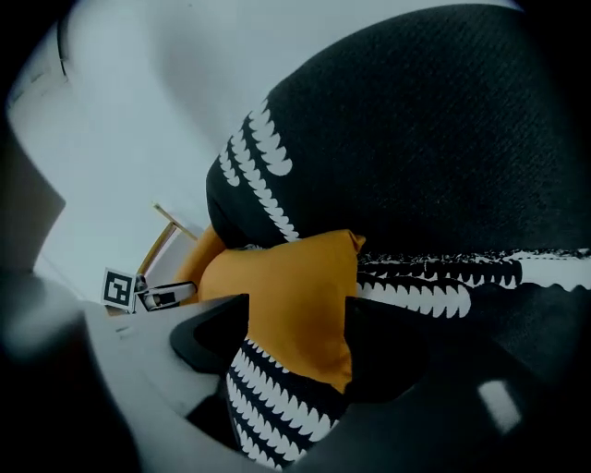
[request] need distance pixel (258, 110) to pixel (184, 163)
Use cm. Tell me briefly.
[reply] approx 46.9 cm
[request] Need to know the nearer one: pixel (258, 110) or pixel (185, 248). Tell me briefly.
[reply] Pixel (258, 110), it seems.
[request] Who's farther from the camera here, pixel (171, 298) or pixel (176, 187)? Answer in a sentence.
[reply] Pixel (176, 187) is farther.
